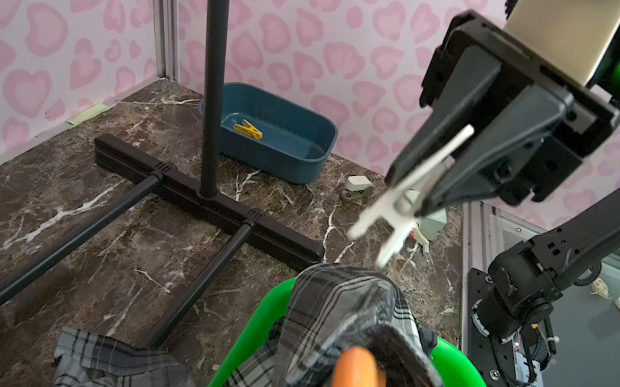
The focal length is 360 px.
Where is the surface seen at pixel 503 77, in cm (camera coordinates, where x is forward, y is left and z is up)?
(17.2, -10.0, 5.6)

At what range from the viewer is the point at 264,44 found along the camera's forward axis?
0.777 metres

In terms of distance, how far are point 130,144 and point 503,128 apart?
0.634 meters

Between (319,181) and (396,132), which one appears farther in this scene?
(396,132)

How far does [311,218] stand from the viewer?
620 mm

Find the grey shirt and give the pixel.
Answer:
(345, 307)

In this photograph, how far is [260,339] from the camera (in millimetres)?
353

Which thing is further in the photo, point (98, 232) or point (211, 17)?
point (98, 232)

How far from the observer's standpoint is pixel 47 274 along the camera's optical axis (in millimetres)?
466

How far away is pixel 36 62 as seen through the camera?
1.984 ft

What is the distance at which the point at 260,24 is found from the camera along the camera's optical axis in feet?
2.483

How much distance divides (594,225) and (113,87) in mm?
838

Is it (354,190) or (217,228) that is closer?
(217,228)

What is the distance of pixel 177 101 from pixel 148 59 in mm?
125

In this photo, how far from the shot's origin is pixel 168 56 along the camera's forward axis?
844 mm

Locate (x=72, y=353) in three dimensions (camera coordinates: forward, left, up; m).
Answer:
(0.331, 0.199, -0.129)

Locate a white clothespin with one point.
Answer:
(391, 215)

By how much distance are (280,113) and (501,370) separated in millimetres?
592

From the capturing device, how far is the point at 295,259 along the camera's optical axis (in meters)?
0.530
